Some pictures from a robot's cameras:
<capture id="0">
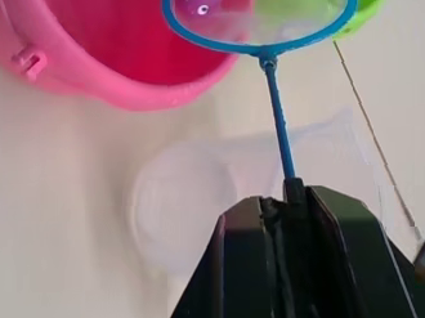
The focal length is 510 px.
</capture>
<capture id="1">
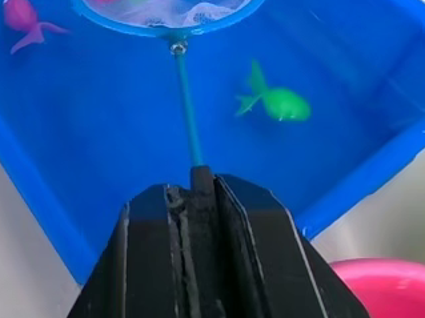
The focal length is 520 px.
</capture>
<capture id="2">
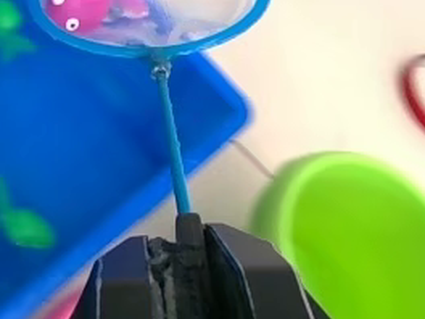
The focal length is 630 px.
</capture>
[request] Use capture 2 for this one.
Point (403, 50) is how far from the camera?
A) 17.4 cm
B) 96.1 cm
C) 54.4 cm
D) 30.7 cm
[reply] C
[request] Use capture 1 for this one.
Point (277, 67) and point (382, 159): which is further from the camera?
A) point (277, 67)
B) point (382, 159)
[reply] A
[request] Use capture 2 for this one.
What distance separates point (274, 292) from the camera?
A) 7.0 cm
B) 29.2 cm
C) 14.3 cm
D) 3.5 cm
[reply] A
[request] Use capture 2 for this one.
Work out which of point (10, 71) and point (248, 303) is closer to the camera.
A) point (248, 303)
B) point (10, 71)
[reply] A
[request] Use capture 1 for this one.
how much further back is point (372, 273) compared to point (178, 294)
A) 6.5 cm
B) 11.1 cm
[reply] B
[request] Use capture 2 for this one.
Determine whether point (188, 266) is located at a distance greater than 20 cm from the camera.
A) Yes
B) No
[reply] B
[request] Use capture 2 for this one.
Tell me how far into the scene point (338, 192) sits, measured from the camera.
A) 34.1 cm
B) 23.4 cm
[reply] A
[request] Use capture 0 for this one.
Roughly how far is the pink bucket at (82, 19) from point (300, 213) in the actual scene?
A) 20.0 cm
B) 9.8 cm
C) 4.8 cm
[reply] A
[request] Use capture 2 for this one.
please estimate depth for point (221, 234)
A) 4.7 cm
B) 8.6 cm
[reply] B
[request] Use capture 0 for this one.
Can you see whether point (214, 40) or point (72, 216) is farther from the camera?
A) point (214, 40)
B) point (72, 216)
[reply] B
